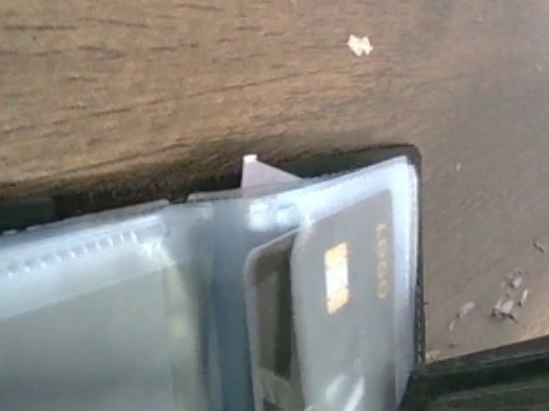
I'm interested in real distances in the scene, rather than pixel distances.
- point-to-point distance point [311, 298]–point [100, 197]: 3.6 centimeters.
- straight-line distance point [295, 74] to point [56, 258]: 6.4 centimeters.
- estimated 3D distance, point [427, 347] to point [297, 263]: 8.9 centimeters.
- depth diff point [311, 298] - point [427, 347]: -7.2 centimeters.
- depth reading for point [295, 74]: 12.4 centimeters.
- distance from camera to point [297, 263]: 10.4 centimeters.
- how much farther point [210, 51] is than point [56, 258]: 3.2 centimeters.
